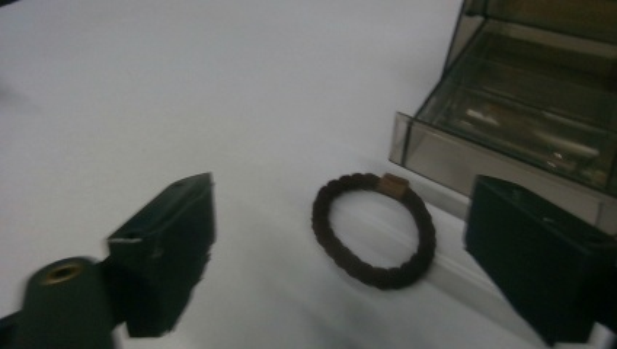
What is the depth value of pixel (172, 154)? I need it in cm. 20.4 centimetres
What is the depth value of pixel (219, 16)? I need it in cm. 32.5 centimetres
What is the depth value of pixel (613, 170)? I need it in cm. 16.4 centimetres
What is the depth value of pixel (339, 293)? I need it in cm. 14.1 centimetres
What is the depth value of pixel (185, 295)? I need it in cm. 7.2 centimetres
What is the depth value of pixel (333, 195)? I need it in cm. 17.1 centimetres
